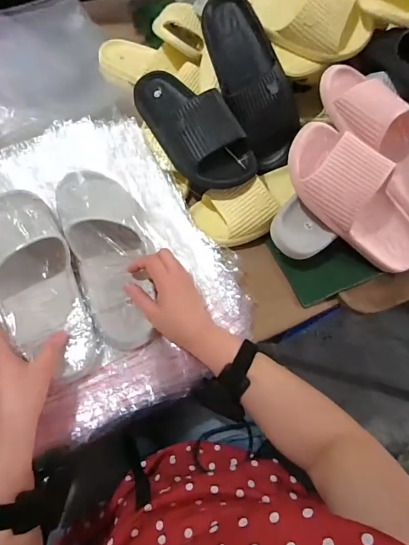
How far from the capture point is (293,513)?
0.304 meters

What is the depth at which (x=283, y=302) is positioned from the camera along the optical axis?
0.567 m

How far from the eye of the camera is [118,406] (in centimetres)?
44.4

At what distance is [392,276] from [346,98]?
0.276 metres

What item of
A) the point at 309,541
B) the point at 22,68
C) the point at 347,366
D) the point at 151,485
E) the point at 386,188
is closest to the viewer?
the point at 309,541

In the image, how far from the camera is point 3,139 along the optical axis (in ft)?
2.203

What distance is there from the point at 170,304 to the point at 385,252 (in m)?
0.339

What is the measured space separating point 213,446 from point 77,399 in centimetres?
20.3

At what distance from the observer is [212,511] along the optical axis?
1.251 ft

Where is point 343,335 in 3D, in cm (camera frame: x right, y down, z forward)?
(48.3, 22.0, 127.5)

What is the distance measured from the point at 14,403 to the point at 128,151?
38.6 cm

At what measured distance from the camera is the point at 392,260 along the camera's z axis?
0.557 meters

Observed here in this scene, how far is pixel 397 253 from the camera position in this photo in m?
0.559

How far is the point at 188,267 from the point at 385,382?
3.381ft

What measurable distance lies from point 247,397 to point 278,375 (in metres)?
0.047

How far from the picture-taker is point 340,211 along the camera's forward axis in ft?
1.673

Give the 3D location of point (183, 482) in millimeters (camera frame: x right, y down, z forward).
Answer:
(-25, 247, 431)

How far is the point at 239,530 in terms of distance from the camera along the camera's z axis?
1.013 feet

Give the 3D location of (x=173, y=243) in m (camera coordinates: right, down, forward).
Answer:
(-0.046, -0.044, 0.546)

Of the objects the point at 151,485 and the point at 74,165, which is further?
the point at 74,165

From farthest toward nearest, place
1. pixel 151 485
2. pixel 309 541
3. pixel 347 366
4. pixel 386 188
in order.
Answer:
pixel 347 366
pixel 386 188
pixel 151 485
pixel 309 541

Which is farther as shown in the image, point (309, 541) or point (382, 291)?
point (382, 291)

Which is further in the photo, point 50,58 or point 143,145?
point 50,58
